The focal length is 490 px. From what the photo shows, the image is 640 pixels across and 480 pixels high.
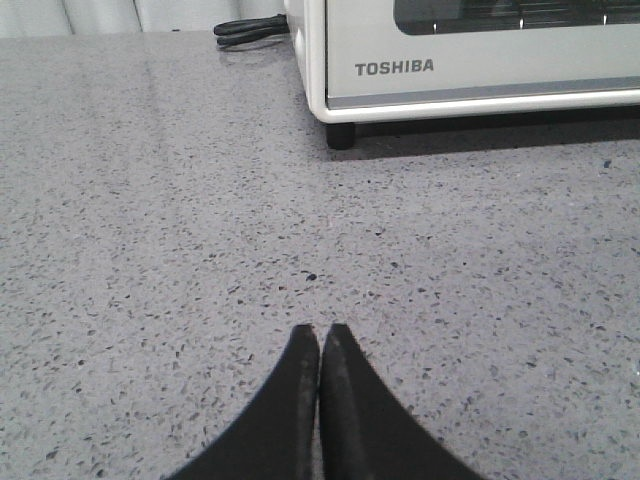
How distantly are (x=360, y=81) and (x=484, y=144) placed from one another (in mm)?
82

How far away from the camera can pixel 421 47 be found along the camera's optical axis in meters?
0.25

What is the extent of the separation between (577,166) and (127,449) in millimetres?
235

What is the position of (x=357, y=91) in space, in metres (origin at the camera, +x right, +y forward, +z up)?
(0.019, 0.259, 0.068)

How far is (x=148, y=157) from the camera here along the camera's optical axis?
303 millimetres

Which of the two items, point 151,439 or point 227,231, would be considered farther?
point 227,231

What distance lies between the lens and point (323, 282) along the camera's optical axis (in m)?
0.20

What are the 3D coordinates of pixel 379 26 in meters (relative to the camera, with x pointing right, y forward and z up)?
(0.029, 0.240, 0.094)

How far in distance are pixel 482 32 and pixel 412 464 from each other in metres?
0.23

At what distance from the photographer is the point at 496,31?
244 mm

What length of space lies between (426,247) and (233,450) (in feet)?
0.52

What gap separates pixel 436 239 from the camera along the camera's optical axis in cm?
21.6

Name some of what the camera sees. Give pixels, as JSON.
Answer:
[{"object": "black cord", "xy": [251, 30]}]

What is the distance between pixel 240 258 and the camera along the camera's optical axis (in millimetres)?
218

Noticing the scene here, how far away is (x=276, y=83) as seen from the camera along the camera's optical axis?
15.72 inches

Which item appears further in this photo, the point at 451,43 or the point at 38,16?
the point at 38,16

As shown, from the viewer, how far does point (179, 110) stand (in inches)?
14.32

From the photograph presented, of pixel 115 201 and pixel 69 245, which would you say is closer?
pixel 69 245
